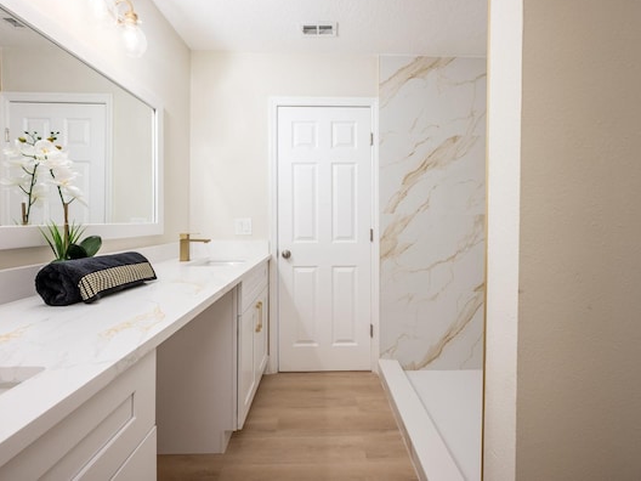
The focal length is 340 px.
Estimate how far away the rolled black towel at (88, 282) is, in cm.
102.1
